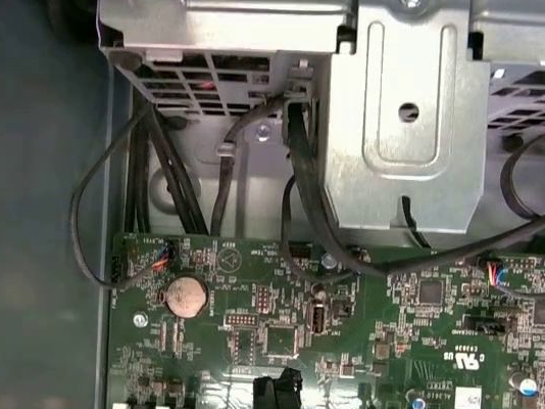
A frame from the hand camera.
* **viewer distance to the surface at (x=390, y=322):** 20.6 cm
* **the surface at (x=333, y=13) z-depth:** 12.9 cm
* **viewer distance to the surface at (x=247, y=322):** 20.3 cm
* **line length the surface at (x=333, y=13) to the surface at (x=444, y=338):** 16.4 cm
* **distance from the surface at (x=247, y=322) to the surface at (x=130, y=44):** 13.8 cm
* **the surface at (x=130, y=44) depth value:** 12.7 cm
